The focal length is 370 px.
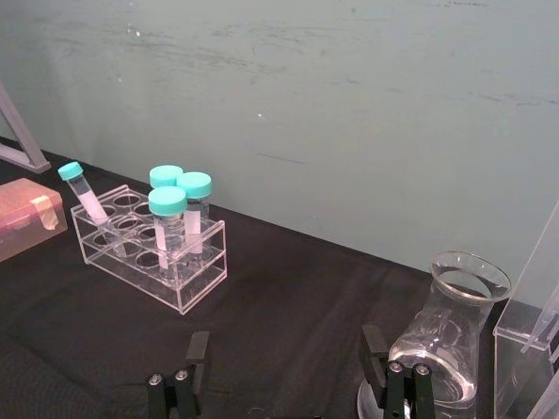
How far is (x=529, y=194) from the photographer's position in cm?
60.9

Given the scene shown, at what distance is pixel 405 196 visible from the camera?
2.340ft

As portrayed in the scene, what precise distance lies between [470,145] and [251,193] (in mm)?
474

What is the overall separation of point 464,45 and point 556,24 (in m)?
0.108

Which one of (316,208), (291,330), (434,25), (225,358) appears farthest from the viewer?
(316,208)

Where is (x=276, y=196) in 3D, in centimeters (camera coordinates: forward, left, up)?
(85.8, 0.8, 3.0)

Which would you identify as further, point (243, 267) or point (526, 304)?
point (243, 267)

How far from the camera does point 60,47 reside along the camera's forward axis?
959 mm

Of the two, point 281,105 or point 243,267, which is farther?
point 281,105

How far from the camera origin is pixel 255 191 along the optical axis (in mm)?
880

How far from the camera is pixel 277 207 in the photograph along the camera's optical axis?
875 mm

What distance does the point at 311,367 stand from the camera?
33.0cm

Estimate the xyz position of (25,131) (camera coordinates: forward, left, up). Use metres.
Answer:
(0.612, 0.429, 0.132)

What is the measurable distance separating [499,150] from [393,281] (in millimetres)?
329

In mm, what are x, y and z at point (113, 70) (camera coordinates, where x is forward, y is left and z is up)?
(909, 413, 347)

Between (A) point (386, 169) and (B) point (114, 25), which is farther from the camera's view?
(B) point (114, 25)

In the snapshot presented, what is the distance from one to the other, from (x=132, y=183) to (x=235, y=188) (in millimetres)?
299

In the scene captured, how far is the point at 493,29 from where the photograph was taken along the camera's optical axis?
53.3 centimetres

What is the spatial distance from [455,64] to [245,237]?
0.417 m

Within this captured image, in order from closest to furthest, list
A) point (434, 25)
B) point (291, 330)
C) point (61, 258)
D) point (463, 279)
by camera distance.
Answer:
point (463, 279)
point (291, 330)
point (61, 258)
point (434, 25)

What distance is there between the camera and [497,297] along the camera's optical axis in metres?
0.209

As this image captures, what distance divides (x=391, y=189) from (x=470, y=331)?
52.5 centimetres

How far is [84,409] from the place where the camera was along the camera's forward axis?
0.927ft
